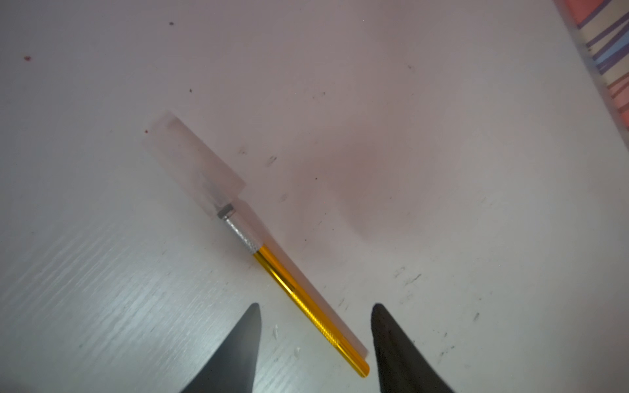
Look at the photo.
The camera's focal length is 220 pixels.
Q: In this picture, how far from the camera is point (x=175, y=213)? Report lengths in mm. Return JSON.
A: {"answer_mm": 100}
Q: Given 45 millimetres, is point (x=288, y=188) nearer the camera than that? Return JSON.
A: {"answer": false}
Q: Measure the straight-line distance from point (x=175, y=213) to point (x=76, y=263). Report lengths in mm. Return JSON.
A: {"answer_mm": 43}
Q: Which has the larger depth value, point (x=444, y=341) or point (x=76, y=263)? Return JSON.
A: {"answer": "point (x=444, y=341)"}
